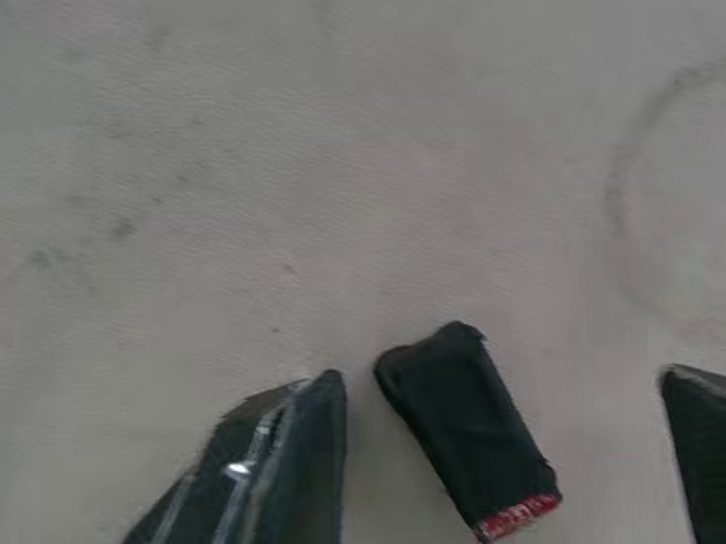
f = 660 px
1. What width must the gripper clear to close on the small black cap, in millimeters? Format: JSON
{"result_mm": 17}
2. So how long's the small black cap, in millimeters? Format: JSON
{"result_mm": 35}
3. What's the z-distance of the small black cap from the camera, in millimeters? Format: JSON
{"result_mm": 106}
